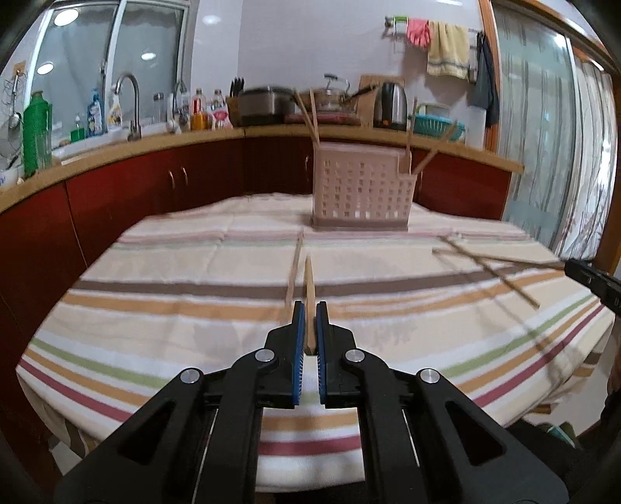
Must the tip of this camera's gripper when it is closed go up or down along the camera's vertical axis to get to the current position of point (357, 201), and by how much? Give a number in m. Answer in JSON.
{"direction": "up", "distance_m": 0.118}

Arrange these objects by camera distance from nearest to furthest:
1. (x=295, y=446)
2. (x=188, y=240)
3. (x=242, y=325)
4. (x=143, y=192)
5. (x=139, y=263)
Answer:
1. (x=295, y=446)
2. (x=242, y=325)
3. (x=139, y=263)
4. (x=188, y=240)
5. (x=143, y=192)

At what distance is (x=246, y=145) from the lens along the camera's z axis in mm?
991

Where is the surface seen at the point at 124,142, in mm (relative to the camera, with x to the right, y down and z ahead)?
(-929, -536, 822)

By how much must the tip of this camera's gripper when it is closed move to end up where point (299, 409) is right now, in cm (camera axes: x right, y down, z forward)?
(-0.9, 8.1, 1.6)

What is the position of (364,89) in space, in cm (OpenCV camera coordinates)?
(21.8, -66.5, 80.8)

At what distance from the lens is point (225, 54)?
1.216m

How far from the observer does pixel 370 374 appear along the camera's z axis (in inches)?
2.53

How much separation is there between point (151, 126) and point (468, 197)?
156.1cm

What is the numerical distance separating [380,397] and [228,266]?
28.6 centimetres

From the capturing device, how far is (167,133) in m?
1.047

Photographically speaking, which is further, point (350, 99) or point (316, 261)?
point (350, 99)

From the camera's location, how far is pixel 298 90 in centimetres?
129.4

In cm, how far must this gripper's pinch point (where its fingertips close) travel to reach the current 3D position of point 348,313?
12.1

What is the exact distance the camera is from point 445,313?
0.774 feet

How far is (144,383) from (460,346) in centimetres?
29.5

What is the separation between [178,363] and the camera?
0.168 meters

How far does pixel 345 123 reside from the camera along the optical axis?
948 mm

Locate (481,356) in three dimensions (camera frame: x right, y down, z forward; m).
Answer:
(0.169, 0.106, 0.175)

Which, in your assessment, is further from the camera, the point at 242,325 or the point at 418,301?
the point at 418,301

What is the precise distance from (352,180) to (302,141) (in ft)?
1.963

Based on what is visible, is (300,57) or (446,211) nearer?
(446,211)

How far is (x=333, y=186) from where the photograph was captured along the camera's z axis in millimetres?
381

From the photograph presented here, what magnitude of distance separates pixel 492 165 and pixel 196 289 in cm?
88.3

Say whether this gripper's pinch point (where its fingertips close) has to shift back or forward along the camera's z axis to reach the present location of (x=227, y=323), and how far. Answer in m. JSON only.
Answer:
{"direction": "forward", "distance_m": 0.090}

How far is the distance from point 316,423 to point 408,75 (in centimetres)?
149.2

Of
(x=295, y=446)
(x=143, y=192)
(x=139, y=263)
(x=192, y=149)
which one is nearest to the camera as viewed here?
(x=295, y=446)
